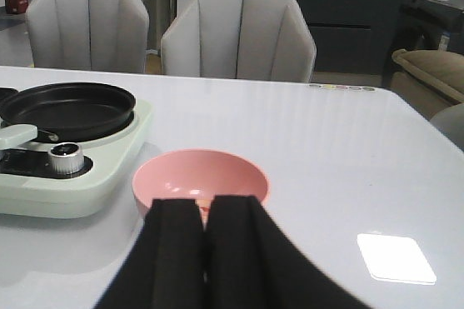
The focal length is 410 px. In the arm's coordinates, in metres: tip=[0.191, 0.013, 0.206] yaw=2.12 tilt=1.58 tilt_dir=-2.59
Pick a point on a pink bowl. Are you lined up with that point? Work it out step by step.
Pink bowl: at (198, 175)
Spot straight below the gripper: below the image
Error right in the image ≈ -0.003 m
Error up in the image ≈ 0.292 m
Image right, in the arm's axes = (cos(yaw), sin(yaw)) = (cos(2.12), sin(2.12)) = (-0.522, 0.853)
Image up, in the arm's axes = (-sin(yaw), cos(yaw)) = (-0.853, -0.522)
Move = error right · image right + error up · image up = -0.003 · (-0.522, 0.853) + 0.292 · (-0.853, -0.522) = (-0.248, -0.155) m
New position = tip + move = (0.191, 0.013) + (-0.248, -0.155) = (-0.057, -0.142) m
Length of the move = √((-0.248)² + (-0.155)²) = 0.292 m
Lined up (within 0.02 m)? 0.292 ≥ 0.02, so no
